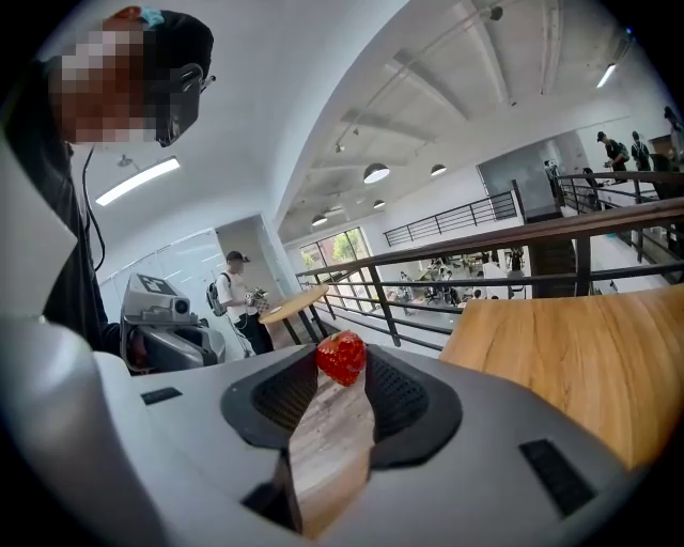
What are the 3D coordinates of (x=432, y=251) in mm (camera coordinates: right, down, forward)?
(424, -105, 694)

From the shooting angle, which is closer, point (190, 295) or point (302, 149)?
point (302, 149)

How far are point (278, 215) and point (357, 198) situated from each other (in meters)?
2.942

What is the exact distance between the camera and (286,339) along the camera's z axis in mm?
2230

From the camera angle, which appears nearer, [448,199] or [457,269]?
[448,199]

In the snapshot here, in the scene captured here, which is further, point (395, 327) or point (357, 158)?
point (357, 158)

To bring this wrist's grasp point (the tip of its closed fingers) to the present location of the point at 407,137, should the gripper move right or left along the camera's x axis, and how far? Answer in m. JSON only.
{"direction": "right", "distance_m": 1.234}

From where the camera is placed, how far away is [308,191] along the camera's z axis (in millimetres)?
3372

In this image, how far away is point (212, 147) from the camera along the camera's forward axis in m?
1.266

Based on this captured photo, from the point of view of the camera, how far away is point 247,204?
1.859 m

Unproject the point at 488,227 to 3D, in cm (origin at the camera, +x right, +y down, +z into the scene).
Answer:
(326.9, -104.4, 278.6)

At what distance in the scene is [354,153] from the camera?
2.561 m

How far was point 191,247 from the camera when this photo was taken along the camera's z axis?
1.579m

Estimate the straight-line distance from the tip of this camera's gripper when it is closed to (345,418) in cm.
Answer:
119.2

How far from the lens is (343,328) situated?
178.7 centimetres

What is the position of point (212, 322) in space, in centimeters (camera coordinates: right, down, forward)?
(-176.2, 65.7, 184.1)

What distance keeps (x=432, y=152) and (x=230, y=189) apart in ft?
12.962

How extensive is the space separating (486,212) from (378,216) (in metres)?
3.119

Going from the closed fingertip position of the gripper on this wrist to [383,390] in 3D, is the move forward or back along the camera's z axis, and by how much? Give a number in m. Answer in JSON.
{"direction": "back", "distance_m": 0.030}

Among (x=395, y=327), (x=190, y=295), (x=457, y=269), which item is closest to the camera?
(x=395, y=327)

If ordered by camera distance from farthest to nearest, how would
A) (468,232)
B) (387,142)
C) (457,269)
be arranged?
(457,269), (468,232), (387,142)

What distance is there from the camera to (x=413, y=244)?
14.917ft

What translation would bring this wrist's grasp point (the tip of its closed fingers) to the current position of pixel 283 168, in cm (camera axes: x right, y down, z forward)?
(-49.8, -99.2, 114.1)

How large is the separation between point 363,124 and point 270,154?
150.7 cm

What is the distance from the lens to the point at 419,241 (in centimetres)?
436.2

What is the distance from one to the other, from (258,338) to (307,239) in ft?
10.154

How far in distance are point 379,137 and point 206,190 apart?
2784 millimetres
